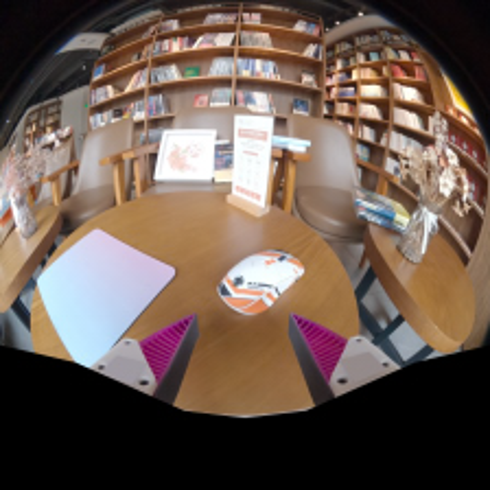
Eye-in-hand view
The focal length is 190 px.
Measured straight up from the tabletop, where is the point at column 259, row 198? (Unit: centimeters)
about 3.6 centimeters
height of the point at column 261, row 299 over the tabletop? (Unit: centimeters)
about 1.9 centimeters
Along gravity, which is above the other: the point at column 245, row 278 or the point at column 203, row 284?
the point at column 245, row 278
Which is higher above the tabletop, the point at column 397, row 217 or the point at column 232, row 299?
the point at column 397, row 217
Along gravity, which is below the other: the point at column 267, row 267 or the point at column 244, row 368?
the point at column 244, row 368
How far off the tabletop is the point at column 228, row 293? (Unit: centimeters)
about 2.2 centimeters
